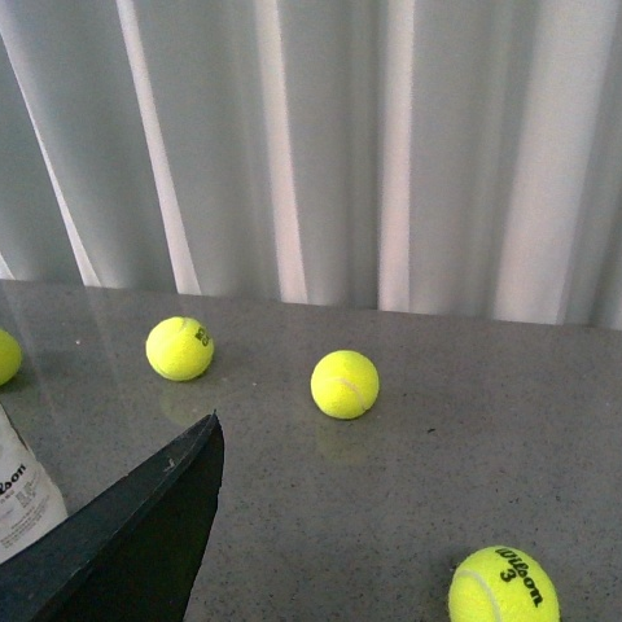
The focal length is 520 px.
Prompt: Determine how far the end effector tips are from the ball. (Unit: mm) Roughly is fine.
Response: Approximately 248 millimeters.

